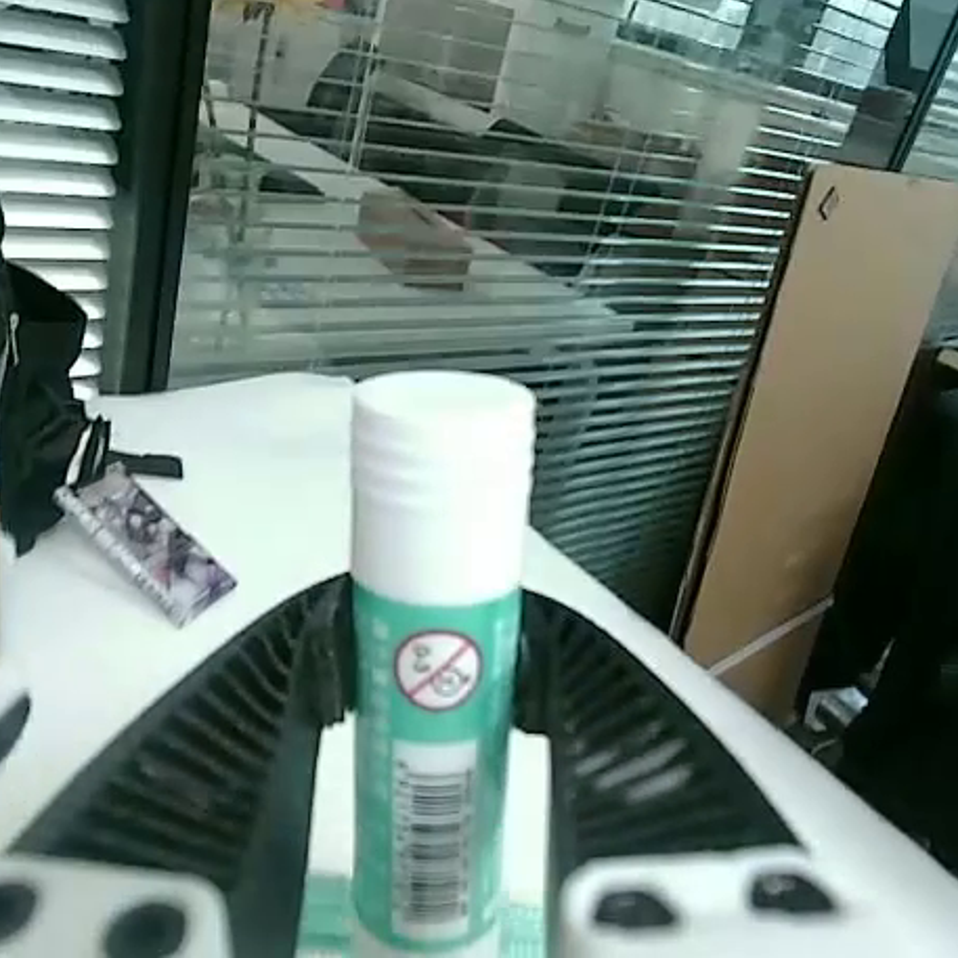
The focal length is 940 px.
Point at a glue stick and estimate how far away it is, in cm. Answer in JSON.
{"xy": [445, 439], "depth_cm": 11.5}
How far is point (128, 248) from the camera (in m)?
0.642
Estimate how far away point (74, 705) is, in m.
0.426
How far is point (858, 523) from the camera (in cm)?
134.1
